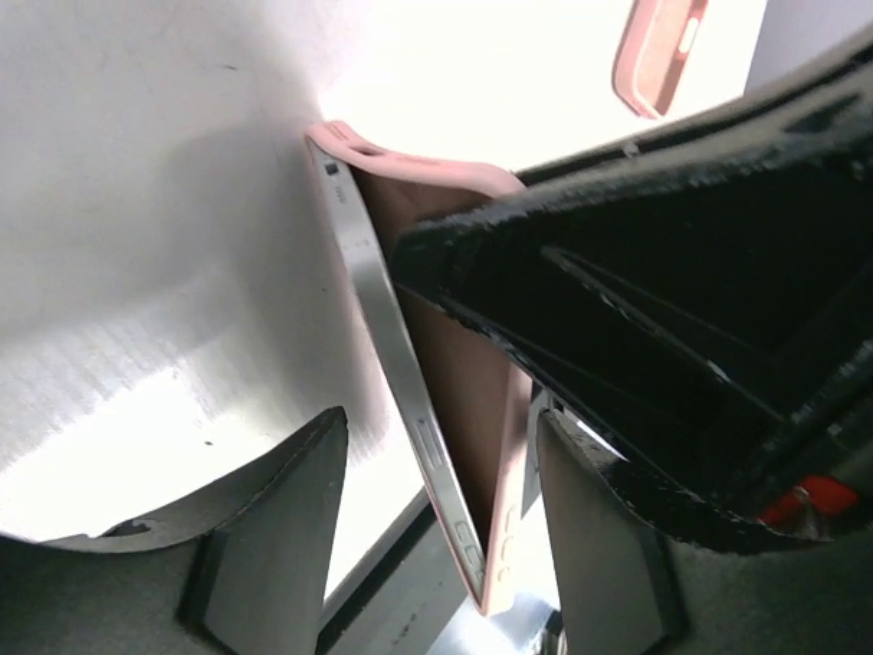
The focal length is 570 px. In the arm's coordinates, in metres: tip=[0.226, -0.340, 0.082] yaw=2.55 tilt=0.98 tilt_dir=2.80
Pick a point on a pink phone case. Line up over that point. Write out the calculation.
Pink phone case: pixel (481, 395)
Spot straight below the gripper: (441, 419)
Error right in the image: about -0.002 m
Error up in the image: about 0.017 m
Image right, in the arm's axes = (cos(yaw), sin(yaw)) = (cos(2.55), sin(2.55)) = (-0.830, 0.558)
Image up, in the arm's axes = (-sin(yaw), cos(yaw)) = (-0.558, -0.830)
Move = error right * image right + error up * image up = -0.002 * (-0.830, 0.558) + 0.017 * (-0.558, -0.830) = (-0.008, -0.015) m
Goal = tip + move = (0.226, -0.340) + (-0.008, -0.015) = (0.218, -0.355) m
Length of the move = sqrt((-0.008)^2 + (-0.015)^2) = 0.017 m
Lined up already (within 0.02 m)? 0.017 < 0.02, so yes
